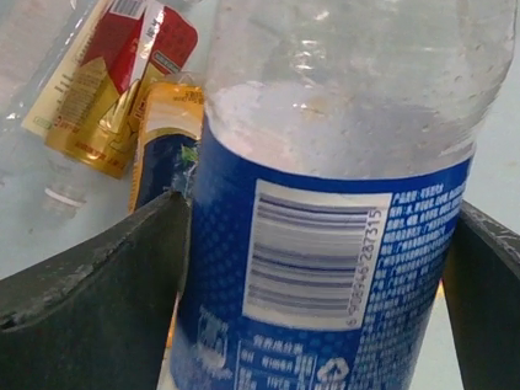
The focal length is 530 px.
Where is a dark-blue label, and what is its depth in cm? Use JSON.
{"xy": [319, 251], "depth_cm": 10.2}
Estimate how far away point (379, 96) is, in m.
0.083
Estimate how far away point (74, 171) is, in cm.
39.7
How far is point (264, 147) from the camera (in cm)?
9.7
